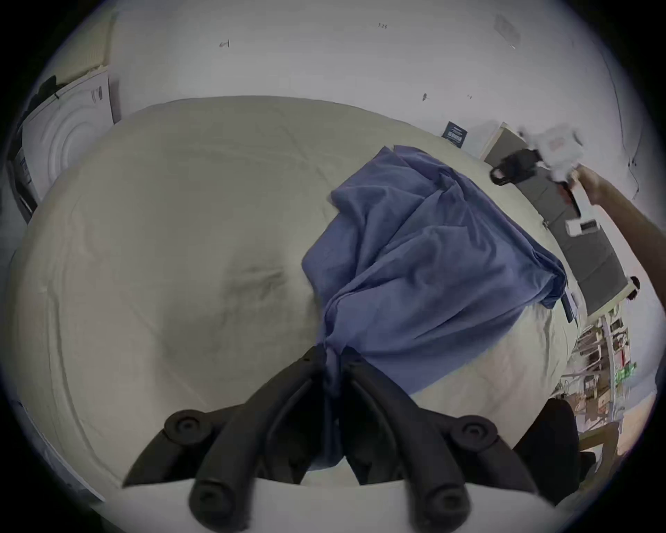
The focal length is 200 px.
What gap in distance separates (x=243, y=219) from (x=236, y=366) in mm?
134

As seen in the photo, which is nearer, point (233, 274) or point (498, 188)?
point (233, 274)

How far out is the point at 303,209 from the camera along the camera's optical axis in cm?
20.6

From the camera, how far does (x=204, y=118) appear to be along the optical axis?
0.337m

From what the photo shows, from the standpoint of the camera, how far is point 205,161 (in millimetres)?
221

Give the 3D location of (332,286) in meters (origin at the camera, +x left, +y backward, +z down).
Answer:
(0.000, -0.158, 0.015)

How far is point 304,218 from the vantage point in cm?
19.8

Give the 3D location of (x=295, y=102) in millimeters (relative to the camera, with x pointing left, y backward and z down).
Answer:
(138, -548, -604)

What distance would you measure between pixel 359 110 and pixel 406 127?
0.216 m

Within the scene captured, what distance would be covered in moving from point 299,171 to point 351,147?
16.9 centimetres

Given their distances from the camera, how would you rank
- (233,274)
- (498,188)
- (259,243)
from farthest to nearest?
(498,188), (259,243), (233,274)

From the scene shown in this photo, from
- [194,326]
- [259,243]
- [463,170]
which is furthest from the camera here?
[463,170]

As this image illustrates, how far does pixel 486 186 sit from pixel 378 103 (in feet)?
2.107

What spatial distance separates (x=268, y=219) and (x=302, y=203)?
4.6 cm

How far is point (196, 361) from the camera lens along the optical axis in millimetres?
104

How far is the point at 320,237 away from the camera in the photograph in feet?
0.611

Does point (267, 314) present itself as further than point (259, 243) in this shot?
No

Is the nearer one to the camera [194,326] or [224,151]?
[194,326]

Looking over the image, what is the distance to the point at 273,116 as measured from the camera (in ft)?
1.286

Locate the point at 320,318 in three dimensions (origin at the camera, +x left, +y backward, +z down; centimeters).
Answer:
(0.9, -14.3, 3.8)

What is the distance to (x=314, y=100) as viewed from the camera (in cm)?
64.8

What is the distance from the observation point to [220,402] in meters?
0.094

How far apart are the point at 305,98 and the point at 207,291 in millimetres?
941
